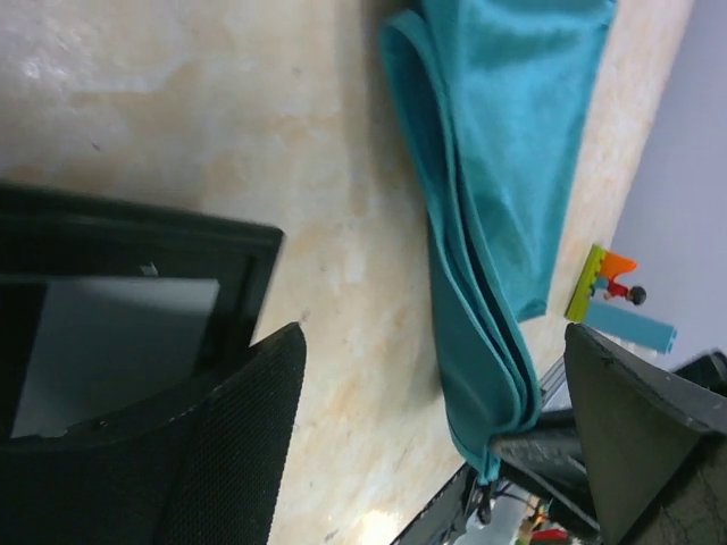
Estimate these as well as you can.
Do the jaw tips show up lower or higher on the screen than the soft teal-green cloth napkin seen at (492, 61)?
lower
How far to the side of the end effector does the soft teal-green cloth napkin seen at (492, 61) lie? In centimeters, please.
2.5 cm to the right
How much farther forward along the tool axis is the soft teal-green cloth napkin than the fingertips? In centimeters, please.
around 13.1 cm
